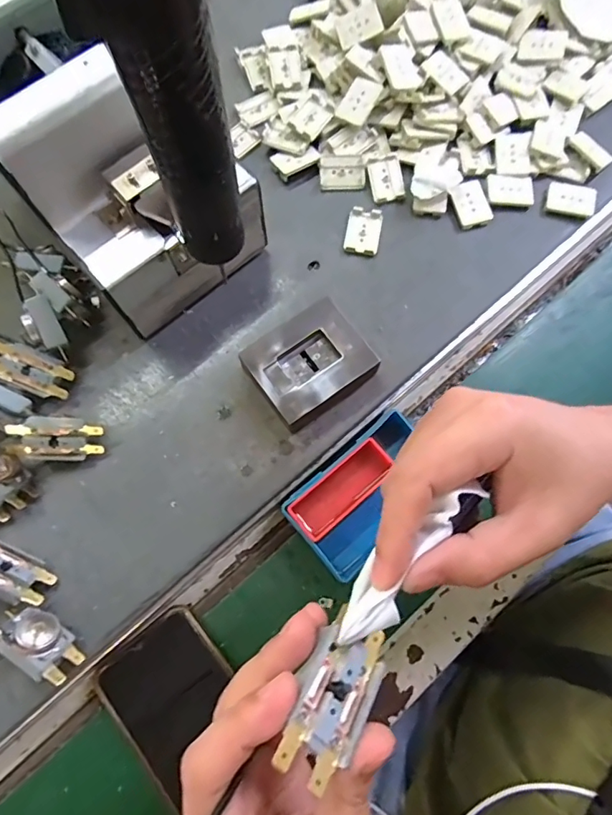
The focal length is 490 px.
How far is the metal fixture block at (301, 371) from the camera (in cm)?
36.0
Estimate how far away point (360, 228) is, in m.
0.400
